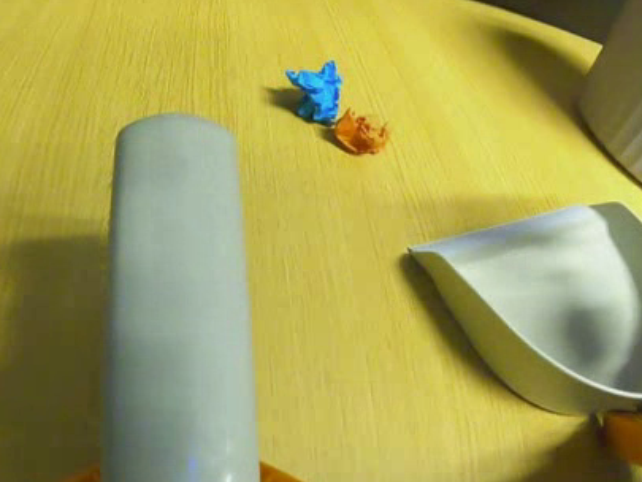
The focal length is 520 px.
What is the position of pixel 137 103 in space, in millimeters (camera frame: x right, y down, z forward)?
(-122, -109, 320)

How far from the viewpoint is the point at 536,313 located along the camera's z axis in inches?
12.19

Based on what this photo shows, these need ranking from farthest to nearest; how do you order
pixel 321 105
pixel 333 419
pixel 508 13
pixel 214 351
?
pixel 508 13 → pixel 321 105 → pixel 333 419 → pixel 214 351

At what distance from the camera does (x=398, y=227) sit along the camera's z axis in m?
0.317

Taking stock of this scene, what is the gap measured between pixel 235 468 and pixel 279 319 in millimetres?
152

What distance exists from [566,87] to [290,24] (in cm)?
35.4

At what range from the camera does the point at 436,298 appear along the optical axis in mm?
292

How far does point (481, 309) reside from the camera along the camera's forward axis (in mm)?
257

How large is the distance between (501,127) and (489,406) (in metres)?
0.287

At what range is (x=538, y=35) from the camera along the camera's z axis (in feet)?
2.129

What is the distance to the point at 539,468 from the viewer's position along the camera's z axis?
24.4 centimetres

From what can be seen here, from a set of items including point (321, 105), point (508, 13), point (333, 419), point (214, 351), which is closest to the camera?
point (214, 351)

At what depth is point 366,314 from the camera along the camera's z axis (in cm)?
27.1

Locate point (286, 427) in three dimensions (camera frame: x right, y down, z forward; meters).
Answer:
(-0.012, 0.097, 0.220)

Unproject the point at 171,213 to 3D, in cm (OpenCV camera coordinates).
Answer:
(-3.8, -0.8, 12.6)

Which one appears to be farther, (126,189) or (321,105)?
(321,105)

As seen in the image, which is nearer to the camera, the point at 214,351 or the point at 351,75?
the point at 214,351

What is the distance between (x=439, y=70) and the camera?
0.468 meters

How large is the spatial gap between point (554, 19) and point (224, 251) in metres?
0.778

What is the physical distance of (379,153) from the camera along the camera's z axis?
14.11 inches

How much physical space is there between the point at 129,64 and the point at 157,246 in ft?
0.962

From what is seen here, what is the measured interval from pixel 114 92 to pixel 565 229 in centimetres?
35.4

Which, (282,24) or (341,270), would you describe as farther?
(282,24)
